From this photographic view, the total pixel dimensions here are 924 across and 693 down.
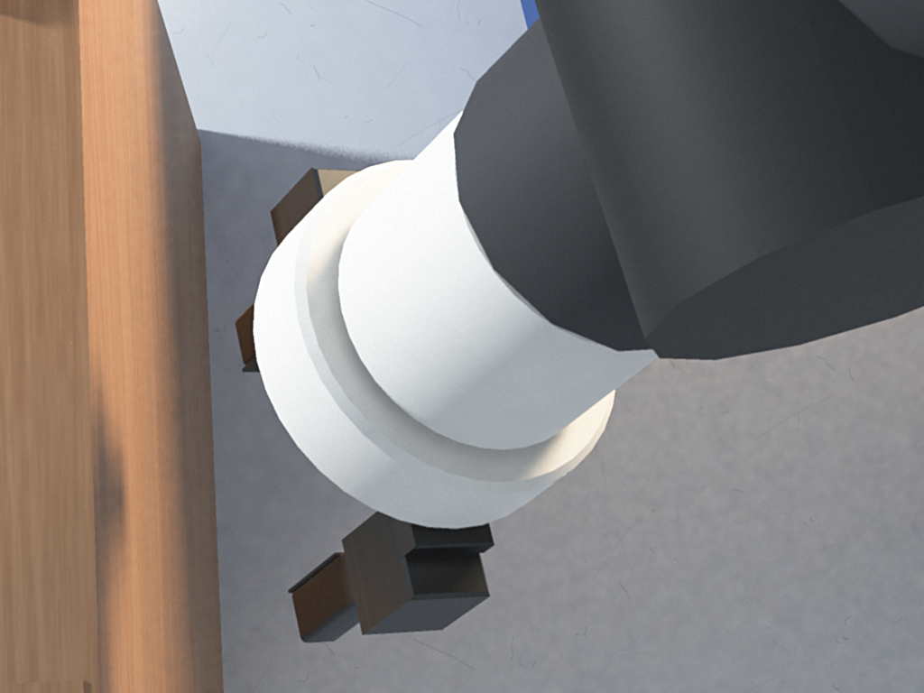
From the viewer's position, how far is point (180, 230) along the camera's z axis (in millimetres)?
870

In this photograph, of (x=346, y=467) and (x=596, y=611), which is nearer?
(x=346, y=467)

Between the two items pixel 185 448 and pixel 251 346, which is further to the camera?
pixel 185 448

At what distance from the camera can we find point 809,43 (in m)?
0.43

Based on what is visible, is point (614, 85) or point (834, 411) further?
point (834, 411)

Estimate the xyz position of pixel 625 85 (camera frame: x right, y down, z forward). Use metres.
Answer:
(0.029, -0.046, 0.452)

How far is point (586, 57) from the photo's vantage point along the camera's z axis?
0.46 metres

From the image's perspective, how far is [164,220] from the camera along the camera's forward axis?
32.08 inches

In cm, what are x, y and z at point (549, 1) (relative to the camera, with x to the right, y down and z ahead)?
(1.6, -6.3, 47.3)

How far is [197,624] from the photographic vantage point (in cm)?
84.0

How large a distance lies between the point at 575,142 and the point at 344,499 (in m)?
0.47

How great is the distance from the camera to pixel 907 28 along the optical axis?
1.406ft

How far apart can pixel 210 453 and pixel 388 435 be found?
0.39 metres

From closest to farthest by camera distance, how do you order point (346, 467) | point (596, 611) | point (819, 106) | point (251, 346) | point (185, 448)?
point (819, 106) < point (346, 467) < point (251, 346) < point (185, 448) < point (596, 611)

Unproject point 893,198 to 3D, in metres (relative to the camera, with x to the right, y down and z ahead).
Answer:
(0.071, -0.024, 0.425)

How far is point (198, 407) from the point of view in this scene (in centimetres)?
89.7

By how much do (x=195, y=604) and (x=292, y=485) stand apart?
114mm

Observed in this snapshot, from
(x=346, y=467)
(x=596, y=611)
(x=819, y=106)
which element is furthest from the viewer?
(x=596, y=611)

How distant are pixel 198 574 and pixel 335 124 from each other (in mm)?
206

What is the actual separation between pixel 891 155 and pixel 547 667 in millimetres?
523

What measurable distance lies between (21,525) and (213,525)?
32.8 centimetres

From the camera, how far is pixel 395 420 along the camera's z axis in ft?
1.83

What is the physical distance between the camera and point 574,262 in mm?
499
